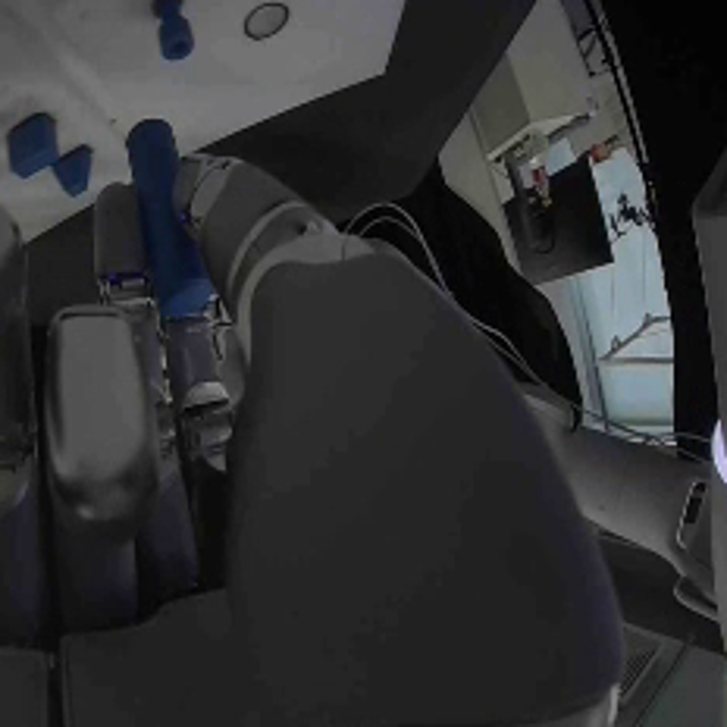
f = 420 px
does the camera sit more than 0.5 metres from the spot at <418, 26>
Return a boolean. false
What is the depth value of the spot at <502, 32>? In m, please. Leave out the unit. 0.285
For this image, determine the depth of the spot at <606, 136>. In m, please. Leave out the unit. 2.881
